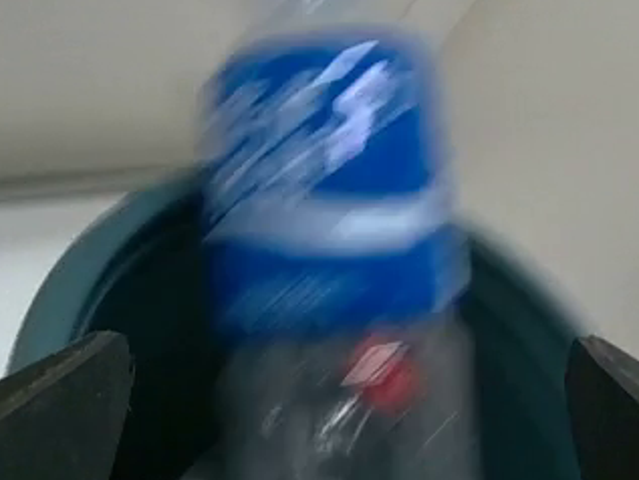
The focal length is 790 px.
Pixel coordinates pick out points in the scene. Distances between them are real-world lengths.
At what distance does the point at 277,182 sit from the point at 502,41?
0.438m

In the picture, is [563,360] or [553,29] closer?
[563,360]

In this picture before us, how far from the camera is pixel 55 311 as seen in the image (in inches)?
7.28

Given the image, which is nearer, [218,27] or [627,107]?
[218,27]

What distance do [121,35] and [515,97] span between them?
29.7 centimetres

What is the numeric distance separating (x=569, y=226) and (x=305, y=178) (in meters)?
0.423

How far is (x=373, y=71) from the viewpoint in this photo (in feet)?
0.684

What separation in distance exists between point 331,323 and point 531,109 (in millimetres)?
430

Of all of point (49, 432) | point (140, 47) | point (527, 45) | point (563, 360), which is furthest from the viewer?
point (527, 45)

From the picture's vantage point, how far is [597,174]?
1.840ft

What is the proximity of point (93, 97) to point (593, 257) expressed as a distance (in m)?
0.362

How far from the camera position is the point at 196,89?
0.530 meters

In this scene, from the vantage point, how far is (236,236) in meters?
0.215

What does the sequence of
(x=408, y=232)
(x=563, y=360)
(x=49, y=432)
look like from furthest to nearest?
(x=563, y=360), (x=408, y=232), (x=49, y=432)

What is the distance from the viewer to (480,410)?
0.325 metres

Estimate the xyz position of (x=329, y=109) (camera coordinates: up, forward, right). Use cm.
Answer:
(3.3, 20.6, 0.3)

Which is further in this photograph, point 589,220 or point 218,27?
point 589,220

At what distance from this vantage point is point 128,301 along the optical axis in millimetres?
235

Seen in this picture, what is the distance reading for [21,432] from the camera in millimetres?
109

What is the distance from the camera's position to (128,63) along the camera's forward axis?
1.558ft

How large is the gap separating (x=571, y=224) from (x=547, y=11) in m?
0.157

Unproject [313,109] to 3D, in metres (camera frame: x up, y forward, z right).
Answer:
(0.033, 0.206, -0.001)

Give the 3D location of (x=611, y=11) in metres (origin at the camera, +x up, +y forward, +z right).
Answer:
(0.157, 0.533, 0.201)
